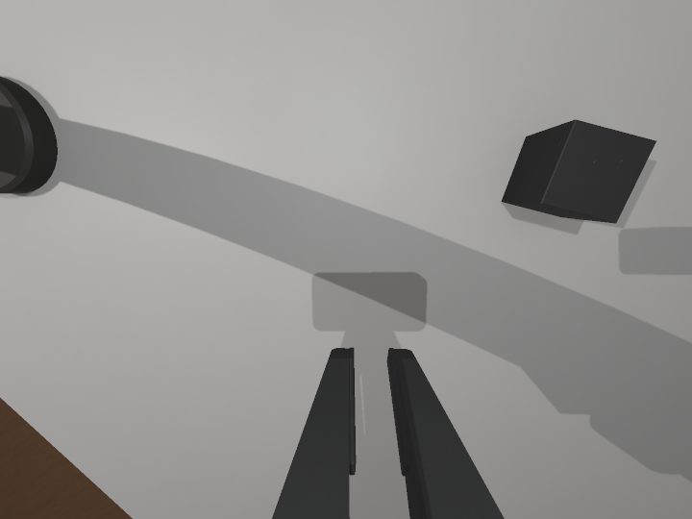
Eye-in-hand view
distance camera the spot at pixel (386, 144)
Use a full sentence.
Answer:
The range from the camera to the spot at pixel (386, 144) is 21.1 centimetres.
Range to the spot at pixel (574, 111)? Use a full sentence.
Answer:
In camera coordinates, the spot at pixel (574, 111) has a depth of 20.0 centimetres.
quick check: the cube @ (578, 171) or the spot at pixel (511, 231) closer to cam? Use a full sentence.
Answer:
The nearer to the camera, of the cube @ (578, 171) and the spot at pixel (511, 231), is the cube @ (578, 171).
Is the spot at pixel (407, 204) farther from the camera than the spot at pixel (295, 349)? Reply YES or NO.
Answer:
NO
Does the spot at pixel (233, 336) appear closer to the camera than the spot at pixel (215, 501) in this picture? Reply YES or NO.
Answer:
YES
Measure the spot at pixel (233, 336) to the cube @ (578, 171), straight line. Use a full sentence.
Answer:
The direct distance between the spot at pixel (233, 336) and the cube @ (578, 171) works out to 29.0 centimetres.
